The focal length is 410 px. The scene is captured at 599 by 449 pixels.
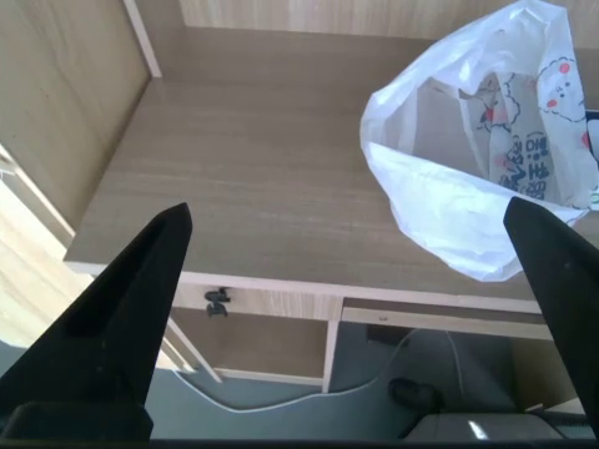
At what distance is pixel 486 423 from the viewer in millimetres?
990

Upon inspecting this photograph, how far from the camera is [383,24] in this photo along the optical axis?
26.93 inches

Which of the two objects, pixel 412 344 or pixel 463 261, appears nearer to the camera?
pixel 463 261

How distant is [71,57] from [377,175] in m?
0.373

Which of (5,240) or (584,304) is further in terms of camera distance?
(5,240)

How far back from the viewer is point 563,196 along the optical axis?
17.74 inches

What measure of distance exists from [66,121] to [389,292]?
1.366ft

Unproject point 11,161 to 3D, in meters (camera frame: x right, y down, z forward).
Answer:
(-0.285, -0.063, 0.421)

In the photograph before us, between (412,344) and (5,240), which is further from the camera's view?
(412,344)

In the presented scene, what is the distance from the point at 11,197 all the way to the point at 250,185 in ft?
0.838

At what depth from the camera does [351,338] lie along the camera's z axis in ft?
3.698

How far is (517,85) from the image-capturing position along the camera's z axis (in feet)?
1.790

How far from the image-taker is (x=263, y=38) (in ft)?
2.321

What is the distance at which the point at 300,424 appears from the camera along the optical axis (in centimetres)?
100.4

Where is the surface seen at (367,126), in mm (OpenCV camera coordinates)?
(73, -103, 442)

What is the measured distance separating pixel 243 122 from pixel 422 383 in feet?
2.685

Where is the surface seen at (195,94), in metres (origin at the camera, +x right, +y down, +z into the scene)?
(-0.153, -0.193, 0.626)

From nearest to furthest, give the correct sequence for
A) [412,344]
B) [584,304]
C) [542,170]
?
1. [584,304]
2. [542,170]
3. [412,344]

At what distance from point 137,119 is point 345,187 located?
311 millimetres

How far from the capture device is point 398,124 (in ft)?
1.701

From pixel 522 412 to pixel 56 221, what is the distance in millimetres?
1083

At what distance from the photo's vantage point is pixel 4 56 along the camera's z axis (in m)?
0.397

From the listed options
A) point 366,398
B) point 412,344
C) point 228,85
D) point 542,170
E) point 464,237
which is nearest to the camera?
point 464,237
